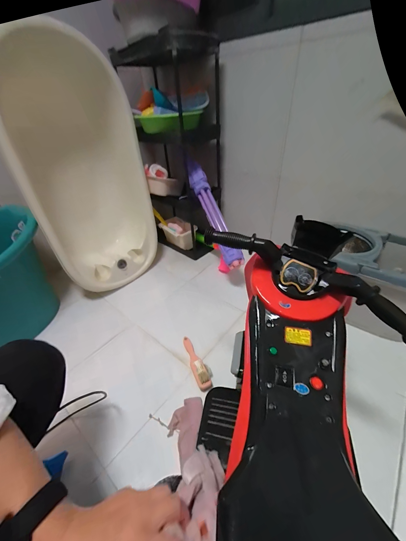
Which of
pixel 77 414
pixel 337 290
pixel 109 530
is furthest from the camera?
pixel 77 414

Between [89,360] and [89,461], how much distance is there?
0.850 feet

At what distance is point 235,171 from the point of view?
1328 mm

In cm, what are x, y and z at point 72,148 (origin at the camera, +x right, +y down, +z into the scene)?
(-47.9, -44.7, 82.0)

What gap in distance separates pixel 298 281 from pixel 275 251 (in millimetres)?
64

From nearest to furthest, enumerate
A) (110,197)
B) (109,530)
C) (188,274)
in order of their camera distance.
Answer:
1. (109,530)
2. (188,274)
3. (110,197)

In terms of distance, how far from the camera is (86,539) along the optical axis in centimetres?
22.3

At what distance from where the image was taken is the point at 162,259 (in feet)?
3.673

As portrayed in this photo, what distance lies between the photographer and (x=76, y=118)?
63.6 cm

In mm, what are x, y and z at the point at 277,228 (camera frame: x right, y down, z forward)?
(356, -202, 1065)

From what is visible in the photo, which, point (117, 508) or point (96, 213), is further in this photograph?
point (96, 213)

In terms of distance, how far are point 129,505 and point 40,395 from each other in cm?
23.1

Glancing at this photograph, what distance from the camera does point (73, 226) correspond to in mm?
1240

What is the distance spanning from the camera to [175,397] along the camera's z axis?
0.613 meters

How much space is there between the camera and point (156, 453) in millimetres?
525

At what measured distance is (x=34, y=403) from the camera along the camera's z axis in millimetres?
367

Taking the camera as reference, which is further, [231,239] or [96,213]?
[96,213]

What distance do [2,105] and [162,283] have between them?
0.748m

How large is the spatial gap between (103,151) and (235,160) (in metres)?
0.689

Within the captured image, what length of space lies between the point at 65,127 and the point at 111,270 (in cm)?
51.2

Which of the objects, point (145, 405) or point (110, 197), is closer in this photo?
point (145, 405)

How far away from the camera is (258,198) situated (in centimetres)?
145.9

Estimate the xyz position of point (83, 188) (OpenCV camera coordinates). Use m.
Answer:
(-0.561, -0.386, 1.054)
